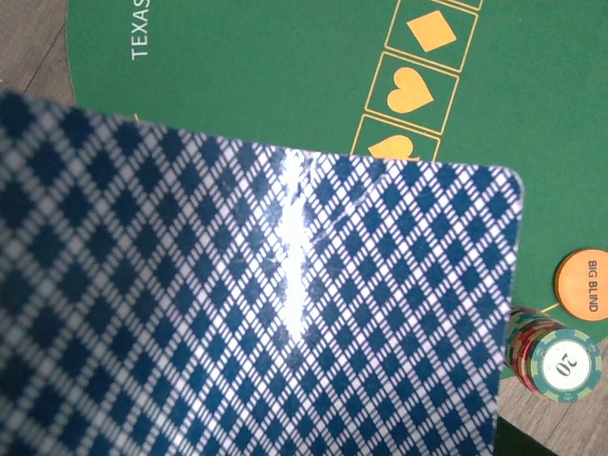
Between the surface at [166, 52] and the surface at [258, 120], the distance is 76 millimetres.
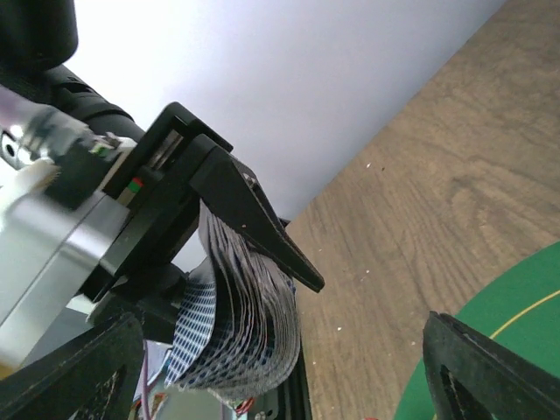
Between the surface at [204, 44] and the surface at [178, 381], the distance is 543 millimetres.
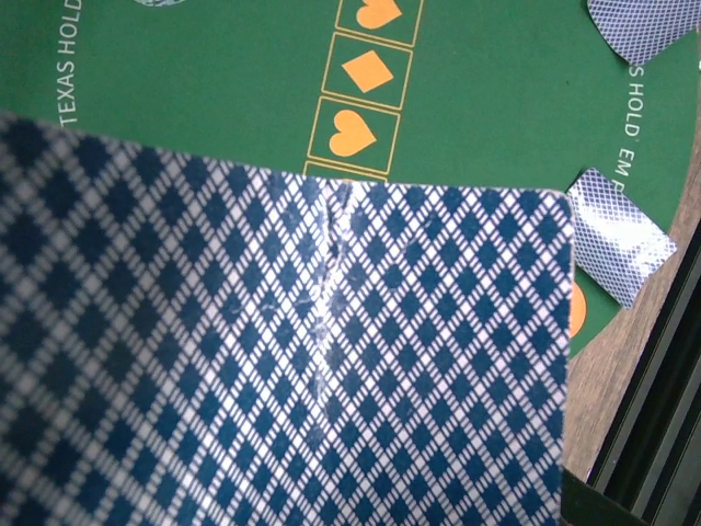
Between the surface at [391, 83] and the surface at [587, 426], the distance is 274 millimetres.
